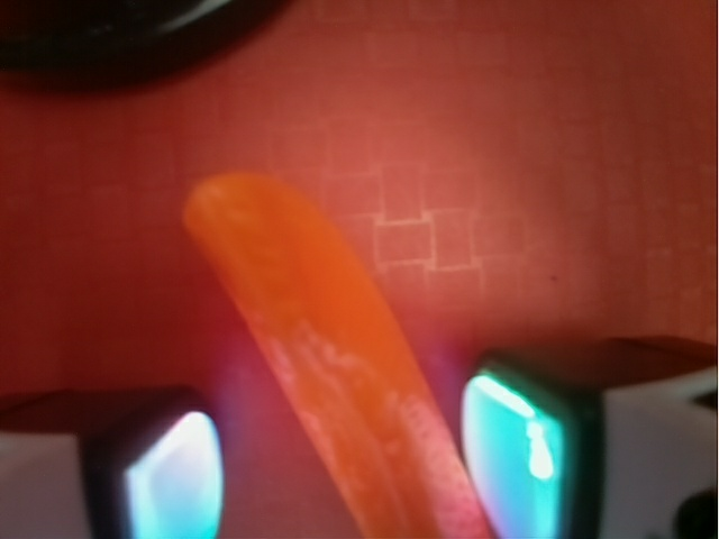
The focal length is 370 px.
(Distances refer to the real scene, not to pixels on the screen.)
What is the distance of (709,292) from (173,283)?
4.95 inches

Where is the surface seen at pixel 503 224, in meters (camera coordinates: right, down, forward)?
(0.035, -0.011, 0.079)

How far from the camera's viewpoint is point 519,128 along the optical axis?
0.078 m

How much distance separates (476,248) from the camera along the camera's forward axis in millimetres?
78

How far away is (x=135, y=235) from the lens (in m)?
0.075

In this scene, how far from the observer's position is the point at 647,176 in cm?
8.0

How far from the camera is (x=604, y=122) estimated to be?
79 mm

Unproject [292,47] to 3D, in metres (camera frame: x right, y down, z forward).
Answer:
(-0.010, -0.047, 0.074)

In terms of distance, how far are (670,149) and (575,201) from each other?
0.029 meters

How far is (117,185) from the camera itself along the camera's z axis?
2.90 inches

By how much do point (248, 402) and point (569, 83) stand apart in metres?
0.099

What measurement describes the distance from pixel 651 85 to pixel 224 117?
98mm

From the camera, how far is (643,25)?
0.258 feet

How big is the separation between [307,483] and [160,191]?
69 millimetres

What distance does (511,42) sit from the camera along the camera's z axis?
3.04 inches

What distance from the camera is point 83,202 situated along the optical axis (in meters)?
0.073

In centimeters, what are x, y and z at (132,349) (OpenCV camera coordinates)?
(-4.4, 1.6, 7.6)
